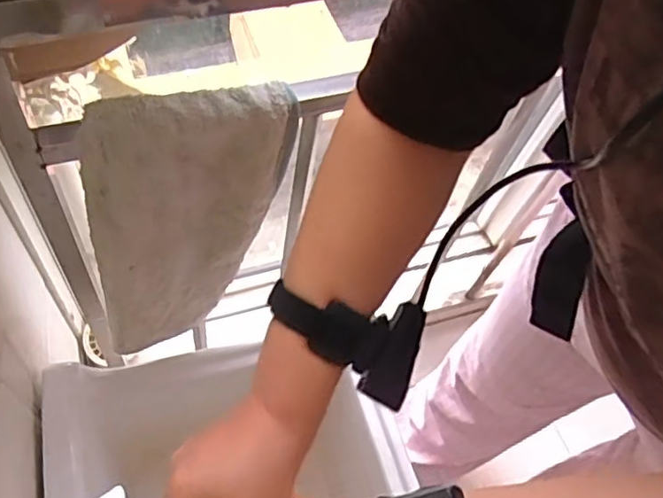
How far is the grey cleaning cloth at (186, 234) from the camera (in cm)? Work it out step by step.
Edges: (141, 94), (141, 351)
True size ≈ 28.0 cm
Size in pixels = 351 − 94 = 257 px
Focal length ≈ 600 px
Distance from the camera = focal length × true size / size in pixels = 600 × 28.0 / 257 = 65.4 cm
